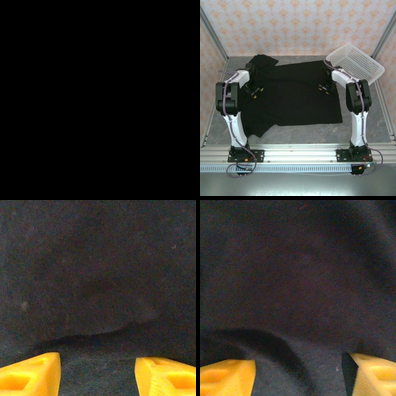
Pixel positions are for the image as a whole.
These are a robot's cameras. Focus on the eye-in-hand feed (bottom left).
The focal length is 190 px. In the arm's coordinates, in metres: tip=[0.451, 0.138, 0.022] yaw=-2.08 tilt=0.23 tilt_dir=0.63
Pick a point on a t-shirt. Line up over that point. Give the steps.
T-shirt: at (96, 260)
Spot straight below the gripper: (98, 360)
Offset right in the image ≈ -0.003 m
Offset up in the image ≈ 0.048 m
Image right, in the arm's axes = (cos(yaw), sin(yaw)) = (cos(-2.08), sin(-2.08)) = (-0.487, -0.873)
Image up, in the arm's axes = (-sin(yaw), cos(yaw)) = (0.873, -0.487)
Move = offset right * image right + offset up * image up = -0.003 * (-0.487, -0.873) + 0.048 * (0.873, -0.487) = (0.043, -0.021) m
New position = tip + move = (0.451, 0.138) + (0.043, -0.021) = (0.494, 0.117) m
Length of the move = sqrt(0.043^2 + (-0.021)^2) = 0.048 m
Lined up to begin with (within 0.02 m)? 0.048 >= 0.02, so no
